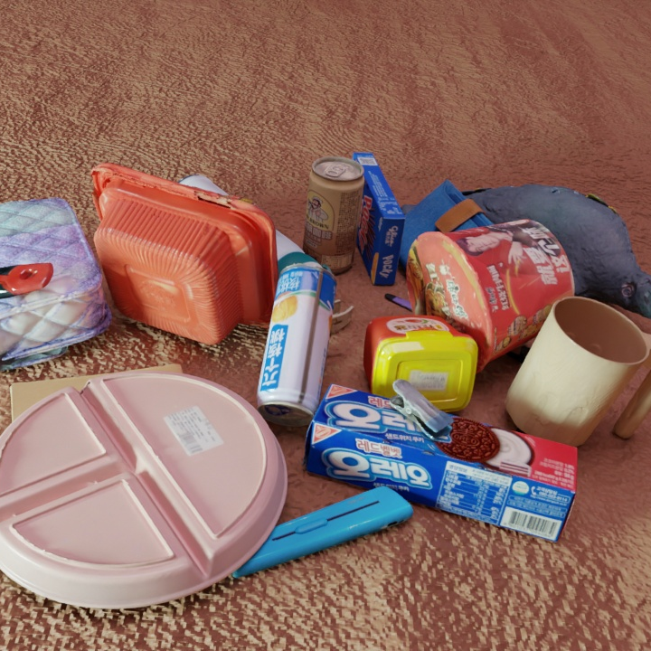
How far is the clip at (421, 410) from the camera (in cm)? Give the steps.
Edges: (392, 385), (451, 432)
True size across the line of sight ≈ 5.8 cm
Apparent size = √((451 - 392)² + (432 - 385)²) = 75 px
Focal length ≈ 830 px
Distance = focal length · true size / apparent size = 830 · 5.8 / 75 = 64.2 cm
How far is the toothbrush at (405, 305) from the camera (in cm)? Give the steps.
Edges: (384, 298), (531, 345)
True size across the line of sight ≈ 15.5 cm
Apparent size = √((531 - 384)² + (345 - 298)²) = 154 px
Distance = focal length · true size / apparent size = 830 · 15.5 / 154 = 83.5 cm
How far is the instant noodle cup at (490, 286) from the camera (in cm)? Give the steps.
Edges: (407, 290), (574, 290)
True size across the line of sight ≈ 15.7 cm
Apparent size = 574 - 407 = 167 px
Distance = focal length · true size / apparent size = 830 · 15.7 / 167 = 78.0 cm
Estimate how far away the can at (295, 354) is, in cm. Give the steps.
Edges: (312, 262), (285, 426)
True size across the line of sight ≈ 14.4 cm
Apparent size = √((312 - 285)² + (426 - 262)²) = 166 px
Distance = focal length · true size / apparent size = 830 · 14.4 / 166 = 72.0 cm
